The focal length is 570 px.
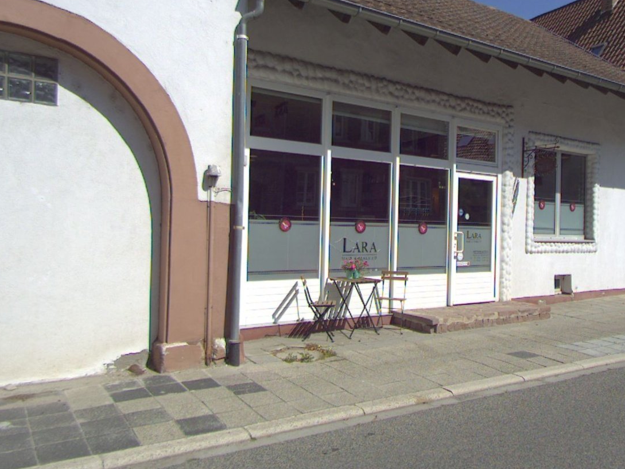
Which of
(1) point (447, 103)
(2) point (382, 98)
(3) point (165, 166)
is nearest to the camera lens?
(3) point (165, 166)

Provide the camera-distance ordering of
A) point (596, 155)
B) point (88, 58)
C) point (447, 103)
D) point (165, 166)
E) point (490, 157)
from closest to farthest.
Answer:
point (88, 58) → point (165, 166) → point (447, 103) → point (490, 157) → point (596, 155)

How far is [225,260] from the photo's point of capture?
5.96 m

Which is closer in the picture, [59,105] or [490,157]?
[59,105]

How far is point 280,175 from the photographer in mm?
18648

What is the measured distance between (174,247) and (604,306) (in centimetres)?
792

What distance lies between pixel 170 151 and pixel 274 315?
267 centimetres

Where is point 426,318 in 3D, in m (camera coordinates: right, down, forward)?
(1.58, 1.12, 7.77)

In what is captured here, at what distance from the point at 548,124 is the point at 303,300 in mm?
6145

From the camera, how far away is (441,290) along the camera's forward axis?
29.5ft

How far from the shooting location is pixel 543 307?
911 centimetres

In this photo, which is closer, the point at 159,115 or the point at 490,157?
the point at 159,115

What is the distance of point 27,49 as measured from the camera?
5.14 meters

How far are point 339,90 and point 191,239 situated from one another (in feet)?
10.7

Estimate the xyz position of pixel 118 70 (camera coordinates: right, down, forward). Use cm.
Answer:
(-178, -144, 529)

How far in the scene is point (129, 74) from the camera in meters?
5.33

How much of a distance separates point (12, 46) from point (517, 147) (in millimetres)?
7983

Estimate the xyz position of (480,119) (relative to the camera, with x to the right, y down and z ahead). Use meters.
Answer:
(2.86, -1.88, 9.40)

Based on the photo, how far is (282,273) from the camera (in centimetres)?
752

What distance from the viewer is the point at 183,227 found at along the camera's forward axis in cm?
569

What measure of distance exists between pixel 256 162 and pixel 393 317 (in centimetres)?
1114

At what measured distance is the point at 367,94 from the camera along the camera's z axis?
810cm

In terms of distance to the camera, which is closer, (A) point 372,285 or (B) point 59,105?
(B) point 59,105
